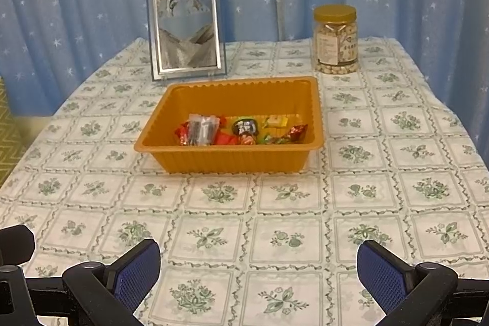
Which side edge of the frame is the gold lid closest to: left or right?
A. left B. right
B
If a curtain were drawn across the photo starting from the right edge, would the gold lid be hidden before the centre is?
A. yes B. no
A
